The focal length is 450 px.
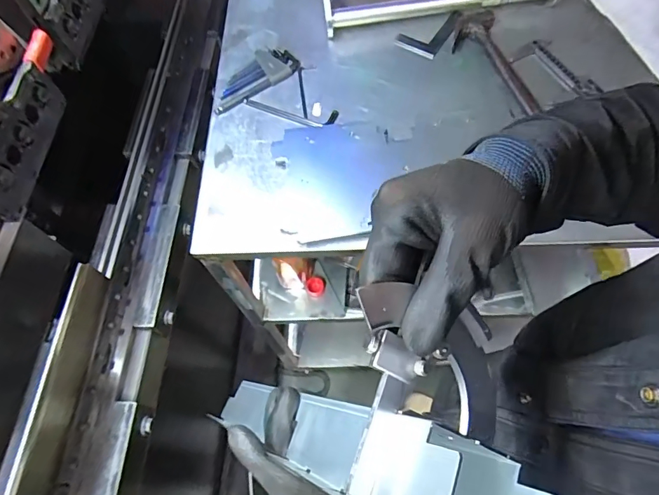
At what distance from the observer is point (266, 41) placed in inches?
33.88

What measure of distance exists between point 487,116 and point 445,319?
1.938 feet

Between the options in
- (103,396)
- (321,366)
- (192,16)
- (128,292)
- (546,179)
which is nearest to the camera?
(546,179)

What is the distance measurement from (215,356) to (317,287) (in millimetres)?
592

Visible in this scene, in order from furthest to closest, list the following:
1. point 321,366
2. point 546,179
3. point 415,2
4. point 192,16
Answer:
point 321,366, point 192,16, point 415,2, point 546,179

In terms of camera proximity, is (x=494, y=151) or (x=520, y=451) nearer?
(x=494, y=151)

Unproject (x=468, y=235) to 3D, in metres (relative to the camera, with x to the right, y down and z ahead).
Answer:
(0.072, -0.006, 0.231)

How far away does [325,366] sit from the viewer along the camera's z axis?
1478mm

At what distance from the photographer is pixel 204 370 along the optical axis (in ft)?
4.60

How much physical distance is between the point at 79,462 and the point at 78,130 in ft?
2.95

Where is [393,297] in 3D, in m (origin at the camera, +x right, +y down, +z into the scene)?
(0.034, 0.027, 0.241)

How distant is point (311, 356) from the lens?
4.787 ft

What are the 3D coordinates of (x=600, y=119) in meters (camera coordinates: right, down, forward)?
(0.192, -0.091, 0.311)

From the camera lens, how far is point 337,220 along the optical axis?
2.114 ft

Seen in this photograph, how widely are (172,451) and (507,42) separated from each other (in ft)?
4.50

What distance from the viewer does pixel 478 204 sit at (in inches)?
9.46

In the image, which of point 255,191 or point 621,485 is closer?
point 621,485

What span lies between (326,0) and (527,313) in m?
0.74

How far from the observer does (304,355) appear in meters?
1.46

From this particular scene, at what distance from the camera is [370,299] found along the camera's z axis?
0.23 m

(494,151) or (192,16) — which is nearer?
(494,151)

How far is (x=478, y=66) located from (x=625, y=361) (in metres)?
0.64

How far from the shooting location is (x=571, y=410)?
27.7cm
